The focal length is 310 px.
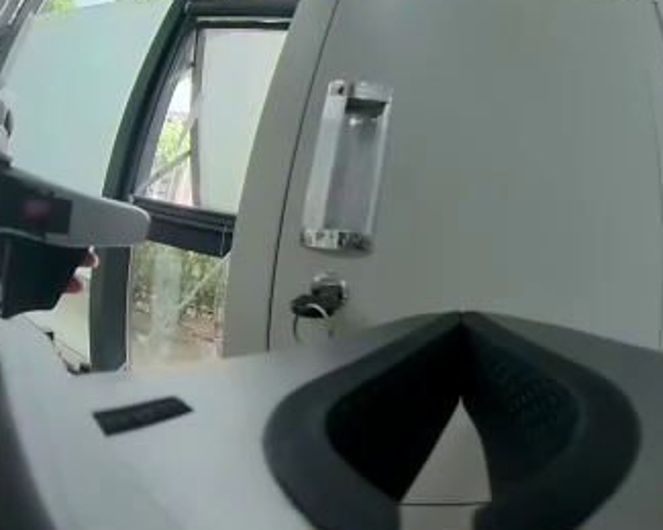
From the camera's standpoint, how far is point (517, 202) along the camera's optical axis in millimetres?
159

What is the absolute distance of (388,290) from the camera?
18.4 centimetres

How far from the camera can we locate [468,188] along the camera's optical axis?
16.6 cm

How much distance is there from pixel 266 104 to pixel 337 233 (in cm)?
9.8

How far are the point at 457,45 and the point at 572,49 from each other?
9.2 centimetres

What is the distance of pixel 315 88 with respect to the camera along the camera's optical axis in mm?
186

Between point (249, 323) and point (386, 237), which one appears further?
point (249, 323)

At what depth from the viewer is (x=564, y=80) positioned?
14.0cm

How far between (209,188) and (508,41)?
1163 mm

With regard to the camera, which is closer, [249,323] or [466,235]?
[466,235]

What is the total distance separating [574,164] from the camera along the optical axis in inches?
5.75

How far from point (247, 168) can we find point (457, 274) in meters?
0.146

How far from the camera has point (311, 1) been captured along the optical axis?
183 millimetres

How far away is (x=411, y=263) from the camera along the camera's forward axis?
0.588ft

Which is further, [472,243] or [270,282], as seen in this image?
[270,282]

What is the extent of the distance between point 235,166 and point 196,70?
0.467 meters

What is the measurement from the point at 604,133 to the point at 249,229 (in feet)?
0.810

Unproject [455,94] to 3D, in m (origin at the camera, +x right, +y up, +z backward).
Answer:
(0.073, 0.106, -0.162)

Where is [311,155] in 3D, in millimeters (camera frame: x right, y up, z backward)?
(-15, 65, -189)

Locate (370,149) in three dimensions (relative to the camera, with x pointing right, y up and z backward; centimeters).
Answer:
(2.1, 6.9, -17.9)

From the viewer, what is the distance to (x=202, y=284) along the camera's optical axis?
3.988ft
